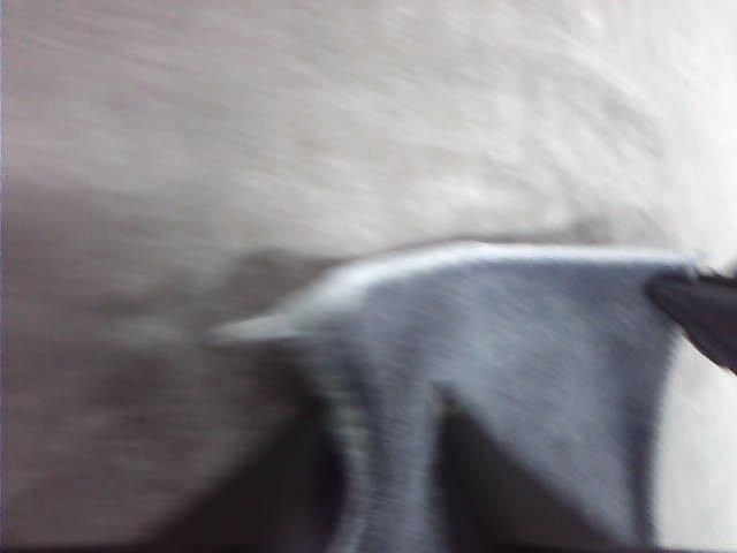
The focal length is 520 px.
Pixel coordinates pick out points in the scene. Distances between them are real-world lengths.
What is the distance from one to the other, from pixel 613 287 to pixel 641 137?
0.122m

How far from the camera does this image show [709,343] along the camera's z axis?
0.755 feet

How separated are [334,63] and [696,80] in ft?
1.302

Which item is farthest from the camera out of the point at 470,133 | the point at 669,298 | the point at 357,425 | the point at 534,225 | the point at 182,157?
the point at 669,298

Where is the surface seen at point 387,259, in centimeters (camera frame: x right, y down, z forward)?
(0.1, -0.5, 15.1)

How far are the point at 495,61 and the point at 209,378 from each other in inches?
6.28

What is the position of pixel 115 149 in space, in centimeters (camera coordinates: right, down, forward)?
(-5.1, -2.4, 10.0)

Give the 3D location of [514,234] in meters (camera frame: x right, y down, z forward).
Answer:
(0.051, -0.016, 0.203)

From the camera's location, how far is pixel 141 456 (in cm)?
10.0

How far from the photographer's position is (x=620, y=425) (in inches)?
10.32

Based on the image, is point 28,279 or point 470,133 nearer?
point 28,279

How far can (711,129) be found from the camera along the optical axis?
1.469 feet

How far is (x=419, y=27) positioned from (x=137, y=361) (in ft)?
0.435

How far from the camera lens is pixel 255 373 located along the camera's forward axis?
11.9 centimetres

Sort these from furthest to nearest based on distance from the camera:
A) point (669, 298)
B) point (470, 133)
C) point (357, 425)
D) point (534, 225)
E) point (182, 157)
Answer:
point (669, 298) > point (534, 225) > point (470, 133) > point (357, 425) > point (182, 157)

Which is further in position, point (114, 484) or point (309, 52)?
point (309, 52)

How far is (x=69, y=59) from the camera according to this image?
96 mm

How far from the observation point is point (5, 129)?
8.8 centimetres

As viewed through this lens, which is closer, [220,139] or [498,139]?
[220,139]

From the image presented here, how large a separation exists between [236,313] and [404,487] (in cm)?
7.0

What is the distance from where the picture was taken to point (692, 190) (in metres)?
0.395

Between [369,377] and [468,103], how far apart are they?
0.347 ft

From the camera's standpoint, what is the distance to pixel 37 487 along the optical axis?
0.088 m
